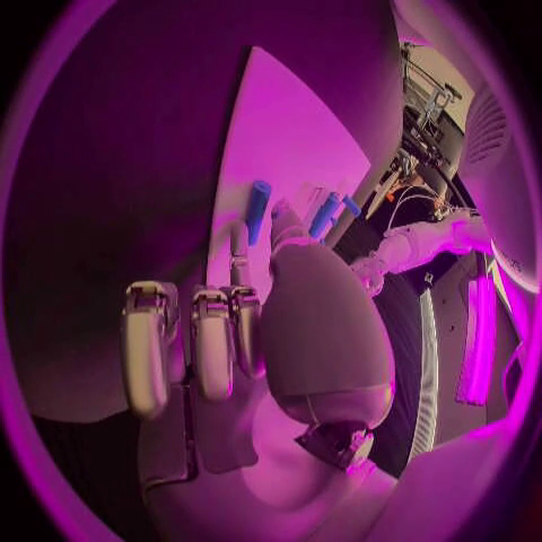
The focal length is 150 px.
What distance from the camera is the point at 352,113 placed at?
12.8 cm

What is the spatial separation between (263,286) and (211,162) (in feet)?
0.805

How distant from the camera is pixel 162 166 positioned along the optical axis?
2.46 inches

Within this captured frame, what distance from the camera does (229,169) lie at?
92mm

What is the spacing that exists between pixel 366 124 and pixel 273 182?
186 millimetres

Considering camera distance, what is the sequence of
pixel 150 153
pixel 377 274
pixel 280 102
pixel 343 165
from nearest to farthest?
pixel 150 153 < pixel 280 102 < pixel 343 165 < pixel 377 274

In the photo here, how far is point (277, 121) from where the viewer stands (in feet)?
0.288

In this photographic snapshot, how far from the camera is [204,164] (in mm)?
80

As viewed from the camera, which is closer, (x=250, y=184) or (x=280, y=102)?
(x=280, y=102)

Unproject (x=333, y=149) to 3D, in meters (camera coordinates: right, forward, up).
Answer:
(0.082, 0.154, 0.118)

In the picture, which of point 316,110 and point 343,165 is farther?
point 343,165

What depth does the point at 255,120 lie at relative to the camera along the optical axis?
0.078 meters

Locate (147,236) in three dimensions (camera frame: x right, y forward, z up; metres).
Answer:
(-0.079, 0.081, 0.018)

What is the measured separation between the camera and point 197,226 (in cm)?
10.9

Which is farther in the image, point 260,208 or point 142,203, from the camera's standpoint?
point 260,208

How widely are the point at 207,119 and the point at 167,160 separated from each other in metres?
0.027

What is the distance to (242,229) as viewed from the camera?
0.128 meters

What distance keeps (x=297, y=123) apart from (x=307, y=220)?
11.9 cm

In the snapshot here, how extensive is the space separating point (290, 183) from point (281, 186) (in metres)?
0.013

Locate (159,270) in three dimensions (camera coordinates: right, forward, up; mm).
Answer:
(-87, 106, 0)

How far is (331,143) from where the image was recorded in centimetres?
14.4

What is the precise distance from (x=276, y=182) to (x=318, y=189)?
68 millimetres

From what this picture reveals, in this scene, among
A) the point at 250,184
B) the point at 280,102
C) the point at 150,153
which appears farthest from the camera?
the point at 250,184
